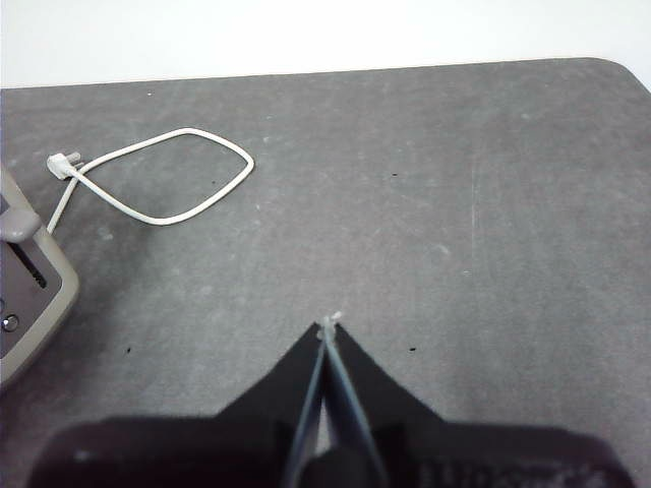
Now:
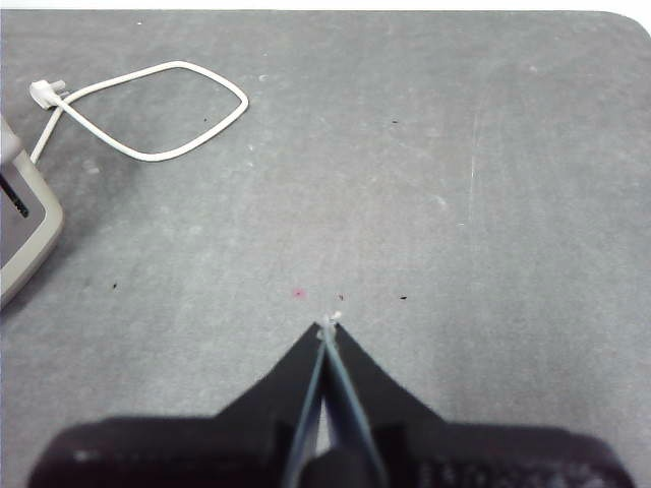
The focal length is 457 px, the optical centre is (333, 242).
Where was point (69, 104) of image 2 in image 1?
[84, 174]
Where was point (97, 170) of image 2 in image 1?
[111, 236]
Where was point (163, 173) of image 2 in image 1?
[174, 236]
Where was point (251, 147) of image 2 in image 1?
[258, 206]
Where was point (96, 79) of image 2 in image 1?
[109, 149]
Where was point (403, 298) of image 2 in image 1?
[412, 349]
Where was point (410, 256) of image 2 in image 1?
[417, 306]
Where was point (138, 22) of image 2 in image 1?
[148, 93]
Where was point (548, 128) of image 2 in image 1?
[544, 173]
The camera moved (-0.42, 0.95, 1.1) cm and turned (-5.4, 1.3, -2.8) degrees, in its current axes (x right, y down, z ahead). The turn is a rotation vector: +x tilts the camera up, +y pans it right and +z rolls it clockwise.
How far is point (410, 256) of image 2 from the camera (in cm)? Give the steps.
In image 1: (417, 306)
Lens distortion: small
Corrected for the turn = (417, 306) rotated by (5.4, -1.3, 2.8) degrees = (403, 266)
Parallax in y = 266 - 256 = 10 px
Pixels from centre = 266 - 242 = 24 px
Depth = (focal length * move down - pixels from centre * move ahead) / parallax = (457 * 0.95 - 24 * 1.1) / 10 = (434.15 - 26.4) / 10 = 407.75 / 10 = 40.8 cm
